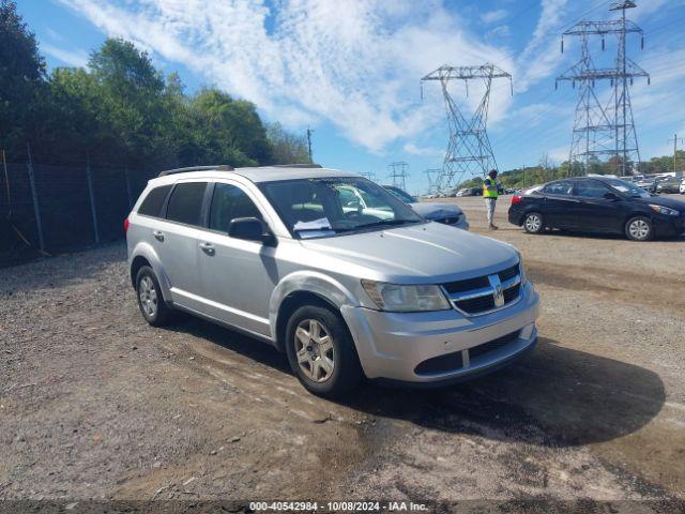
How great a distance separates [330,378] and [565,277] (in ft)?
19.3

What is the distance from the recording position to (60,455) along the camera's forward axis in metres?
3.58

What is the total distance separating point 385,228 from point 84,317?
14.8 feet

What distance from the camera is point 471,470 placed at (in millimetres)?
3230

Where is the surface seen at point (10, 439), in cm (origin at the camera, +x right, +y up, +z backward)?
(-234, -128, -382)

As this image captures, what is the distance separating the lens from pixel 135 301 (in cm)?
794

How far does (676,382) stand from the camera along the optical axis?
436 cm

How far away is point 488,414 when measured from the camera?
12.8ft

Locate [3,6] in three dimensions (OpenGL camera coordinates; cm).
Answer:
(-1086, 801, -1742)

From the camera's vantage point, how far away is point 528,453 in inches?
133

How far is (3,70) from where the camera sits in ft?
50.5

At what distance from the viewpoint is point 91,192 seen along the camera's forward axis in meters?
15.9

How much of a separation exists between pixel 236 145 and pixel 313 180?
38236 mm

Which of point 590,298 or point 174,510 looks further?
point 590,298

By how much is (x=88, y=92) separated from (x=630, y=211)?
16991 mm

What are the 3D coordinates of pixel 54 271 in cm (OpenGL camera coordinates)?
(-584, -29, -1099)

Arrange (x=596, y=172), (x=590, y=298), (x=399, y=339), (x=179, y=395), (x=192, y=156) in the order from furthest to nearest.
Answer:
(x=596, y=172)
(x=192, y=156)
(x=590, y=298)
(x=179, y=395)
(x=399, y=339)

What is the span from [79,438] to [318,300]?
1.93 meters

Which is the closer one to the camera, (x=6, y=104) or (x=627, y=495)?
(x=627, y=495)

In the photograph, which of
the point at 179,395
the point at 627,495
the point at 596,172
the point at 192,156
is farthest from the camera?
the point at 596,172

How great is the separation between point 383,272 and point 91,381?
2.90 m

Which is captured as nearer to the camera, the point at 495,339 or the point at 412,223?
the point at 495,339

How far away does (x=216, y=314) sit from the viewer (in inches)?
204
